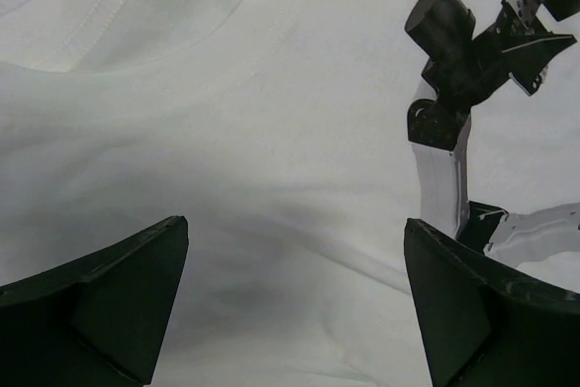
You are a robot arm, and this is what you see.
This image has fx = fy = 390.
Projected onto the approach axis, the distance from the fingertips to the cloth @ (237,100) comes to 6.6 cm.
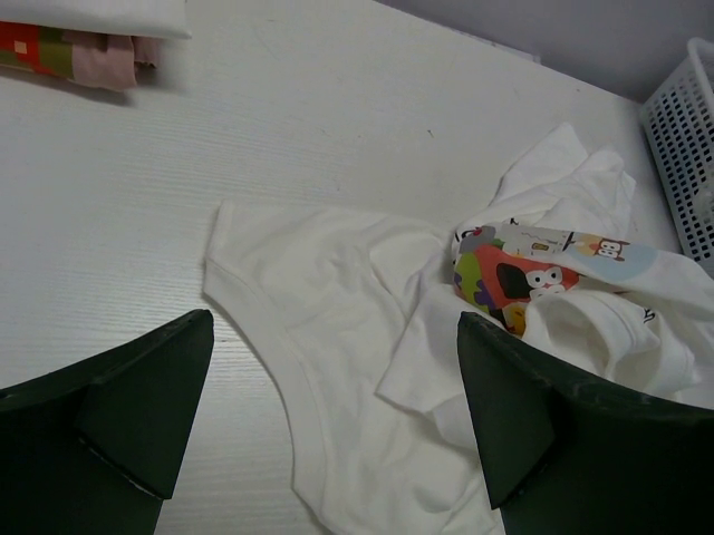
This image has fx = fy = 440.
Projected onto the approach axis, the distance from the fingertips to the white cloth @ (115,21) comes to 23.7 cm.
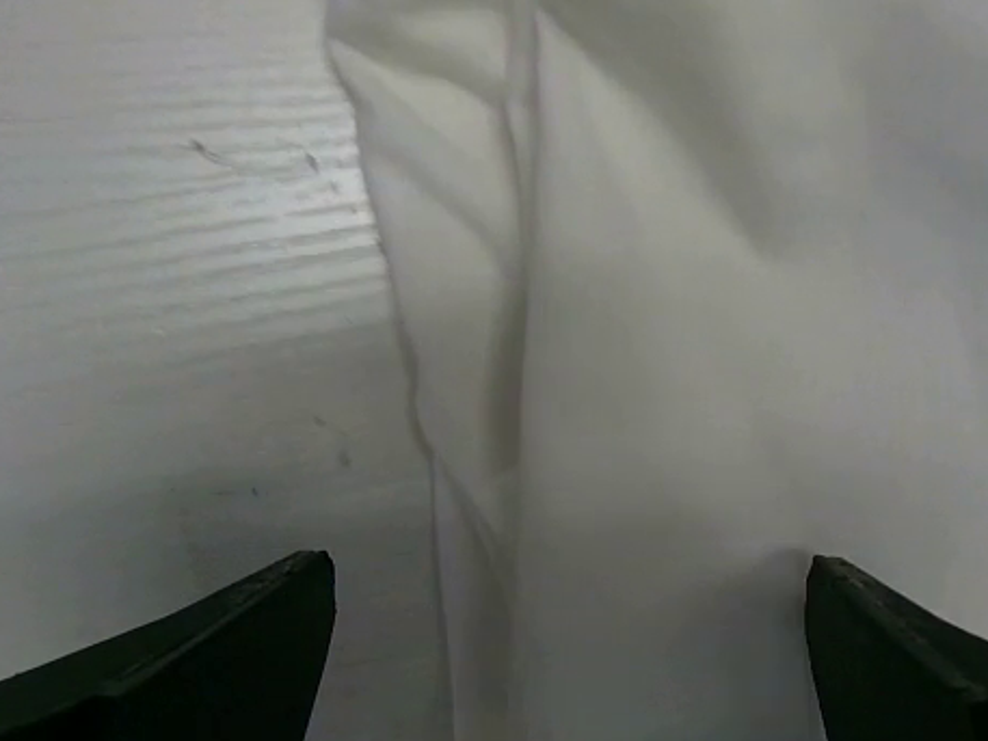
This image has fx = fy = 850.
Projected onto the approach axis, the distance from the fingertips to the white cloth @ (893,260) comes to 4.7 cm.
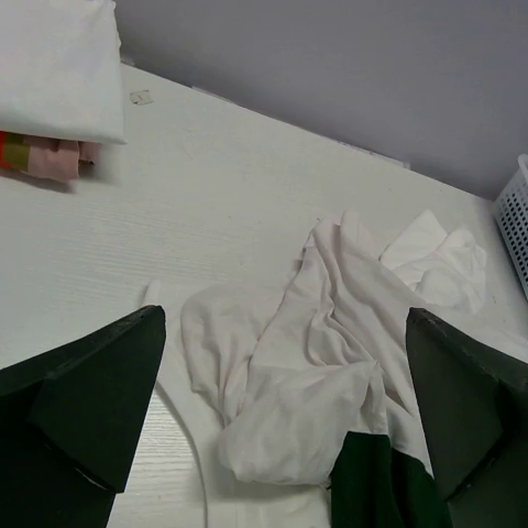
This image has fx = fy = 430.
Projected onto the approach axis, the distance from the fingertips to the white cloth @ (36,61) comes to 31.2 cm.
